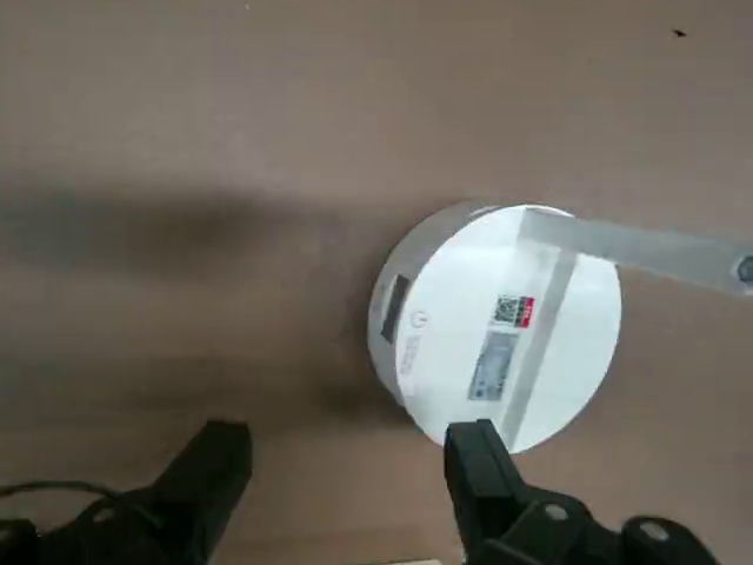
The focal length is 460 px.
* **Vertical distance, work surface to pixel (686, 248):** 0.109 m
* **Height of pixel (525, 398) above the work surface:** 0.034 m
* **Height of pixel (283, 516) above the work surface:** 0.000 m
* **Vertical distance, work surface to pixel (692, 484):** 0.000 m
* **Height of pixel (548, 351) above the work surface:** 0.035 m
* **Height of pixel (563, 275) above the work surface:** 0.033 m
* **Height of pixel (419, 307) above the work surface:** 0.037 m
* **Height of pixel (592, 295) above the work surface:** 0.036 m
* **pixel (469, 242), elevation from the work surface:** 0.036 m
